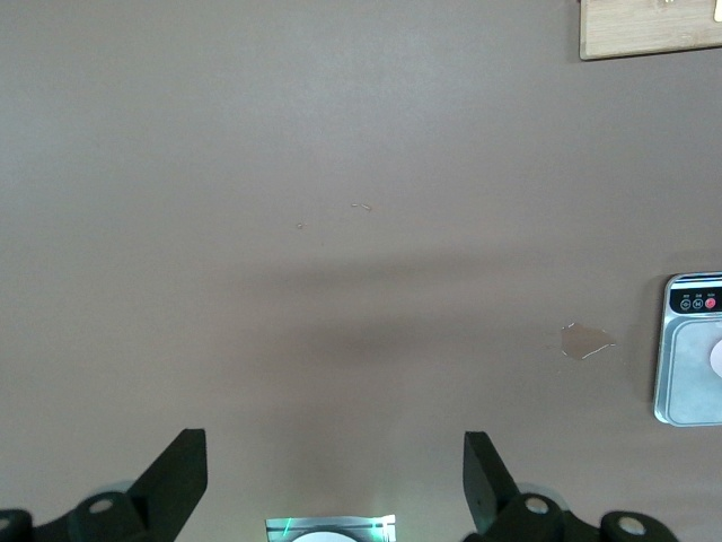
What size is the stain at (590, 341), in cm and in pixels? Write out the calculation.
Physical size ≈ 6.8 cm
Endpoints: (562, 341), (614, 341)
Size in the image = 614 - 562 = 52 px
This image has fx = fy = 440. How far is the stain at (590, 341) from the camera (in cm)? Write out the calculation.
Distance = focal length × physical size / size in the image = 440 × 6.8 / 52 = 57.5 cm
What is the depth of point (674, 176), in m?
0.51
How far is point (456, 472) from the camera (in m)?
0.62
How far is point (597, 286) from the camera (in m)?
0.55
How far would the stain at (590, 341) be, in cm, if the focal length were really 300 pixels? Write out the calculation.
Distance = focal length × physical size / size in the image = 300 × 6.8 / 52 = 39.2 cm
